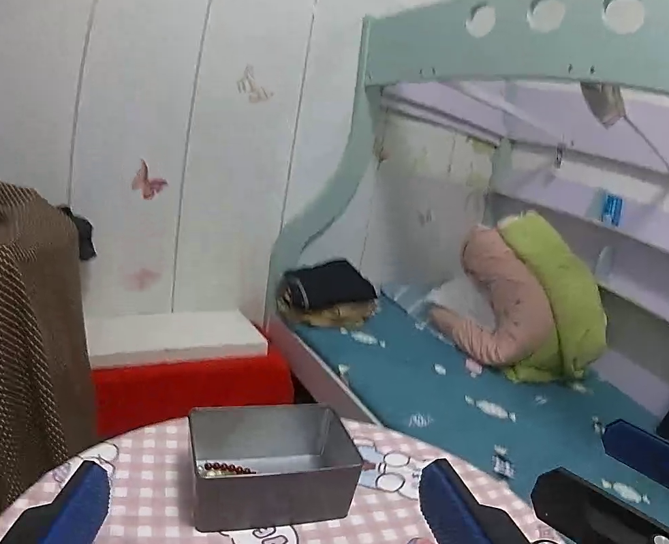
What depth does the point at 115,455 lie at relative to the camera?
358 mm

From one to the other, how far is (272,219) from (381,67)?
75.9 cm

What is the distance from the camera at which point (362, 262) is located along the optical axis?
1.904 m

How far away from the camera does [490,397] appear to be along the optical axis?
125.1cm

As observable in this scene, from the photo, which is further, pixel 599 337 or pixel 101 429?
pixel 599 337

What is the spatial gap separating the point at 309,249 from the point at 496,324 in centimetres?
80.4

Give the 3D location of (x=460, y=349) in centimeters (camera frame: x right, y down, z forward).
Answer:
(49.8, 28.5, 158.6)

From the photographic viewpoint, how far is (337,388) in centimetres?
123.6

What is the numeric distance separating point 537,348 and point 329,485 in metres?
1.301

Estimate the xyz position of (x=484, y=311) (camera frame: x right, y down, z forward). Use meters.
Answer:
(0.586, 0.135, 1.566)

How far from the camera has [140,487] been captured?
0.328 m

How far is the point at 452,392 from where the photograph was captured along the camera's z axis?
123.9 cm

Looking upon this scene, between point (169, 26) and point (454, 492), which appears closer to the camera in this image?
point (454, 492)

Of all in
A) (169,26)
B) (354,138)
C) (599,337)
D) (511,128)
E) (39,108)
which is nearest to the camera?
(39,108)

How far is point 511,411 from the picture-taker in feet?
3.888

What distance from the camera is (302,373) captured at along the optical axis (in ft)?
4.757

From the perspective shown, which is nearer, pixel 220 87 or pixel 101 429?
pixel 101 429

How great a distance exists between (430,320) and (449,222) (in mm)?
607

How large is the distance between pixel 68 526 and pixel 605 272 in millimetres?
1933

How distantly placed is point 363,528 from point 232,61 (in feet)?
4.960

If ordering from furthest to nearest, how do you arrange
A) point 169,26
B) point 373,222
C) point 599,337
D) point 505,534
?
point 373,222, point 599,337, point 169,26, point 505,534

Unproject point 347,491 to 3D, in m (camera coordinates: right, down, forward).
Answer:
(0.016, 0.190, 0.335)

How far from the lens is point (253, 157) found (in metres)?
1.536
